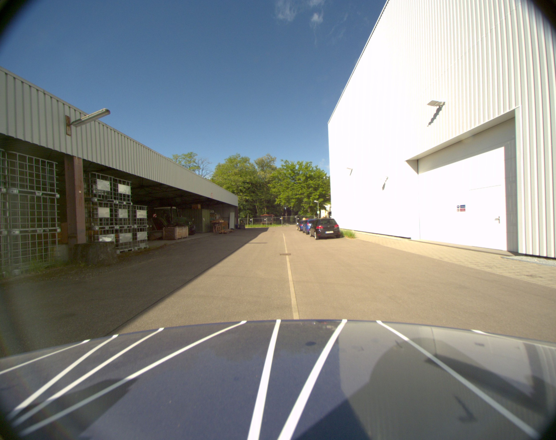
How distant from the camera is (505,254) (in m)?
6.65

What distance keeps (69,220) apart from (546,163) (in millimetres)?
14756

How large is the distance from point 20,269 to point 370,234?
1783cm

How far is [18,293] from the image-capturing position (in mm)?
4674

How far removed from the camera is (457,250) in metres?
7.90

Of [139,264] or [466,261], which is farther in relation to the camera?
[139,264]

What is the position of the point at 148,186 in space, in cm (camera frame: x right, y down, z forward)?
(-1252, -346, 1878)

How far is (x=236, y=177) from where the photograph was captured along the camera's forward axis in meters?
39.6

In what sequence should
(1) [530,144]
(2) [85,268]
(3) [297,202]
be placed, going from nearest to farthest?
(1) [530,144] < (2) [85,268] < (3) [297,202]

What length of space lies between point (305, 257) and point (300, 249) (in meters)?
2.05

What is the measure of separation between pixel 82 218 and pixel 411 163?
1519 cm

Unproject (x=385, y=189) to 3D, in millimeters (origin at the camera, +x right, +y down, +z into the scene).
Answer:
(7035, -2149, 12863)

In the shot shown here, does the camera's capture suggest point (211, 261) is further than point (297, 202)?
No

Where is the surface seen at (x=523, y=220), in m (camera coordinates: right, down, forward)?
(6.96, -0.06, 5.57)

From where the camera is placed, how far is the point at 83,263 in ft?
21.7

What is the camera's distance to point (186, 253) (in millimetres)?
9943

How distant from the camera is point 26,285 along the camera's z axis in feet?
16.9

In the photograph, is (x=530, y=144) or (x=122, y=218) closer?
(x=530, y=144)

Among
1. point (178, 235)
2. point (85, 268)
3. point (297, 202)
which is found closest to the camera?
point (85, 268)

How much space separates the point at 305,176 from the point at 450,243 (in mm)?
35634

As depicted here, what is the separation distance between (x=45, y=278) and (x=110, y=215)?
11.6 feet

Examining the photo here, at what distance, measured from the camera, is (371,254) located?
8260mm

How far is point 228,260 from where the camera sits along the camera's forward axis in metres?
8.06
